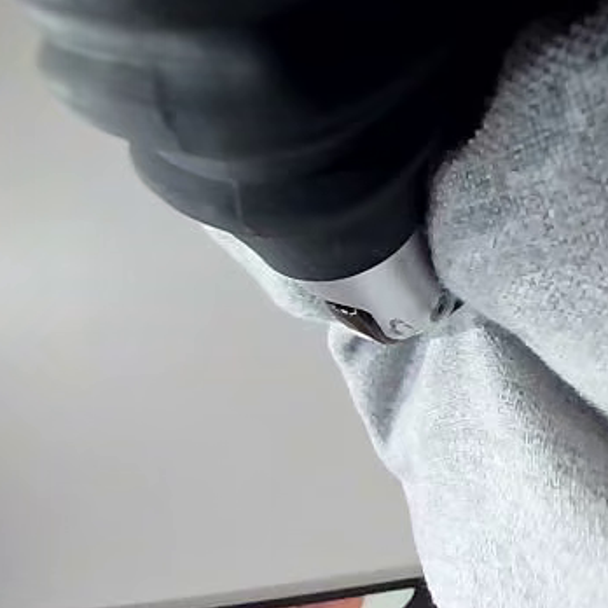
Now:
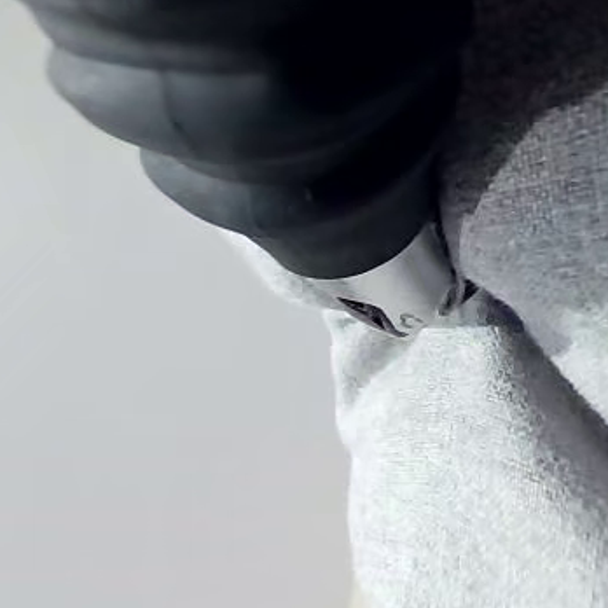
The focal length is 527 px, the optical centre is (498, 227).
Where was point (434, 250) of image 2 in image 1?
on the gripper
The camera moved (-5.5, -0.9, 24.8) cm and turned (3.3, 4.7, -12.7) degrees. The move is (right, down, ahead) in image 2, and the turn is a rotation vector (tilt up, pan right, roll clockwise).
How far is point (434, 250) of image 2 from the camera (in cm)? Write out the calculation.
In image 1: it moves with the camera, so can't triangulate
Depth by eye ~ 8.2 cm
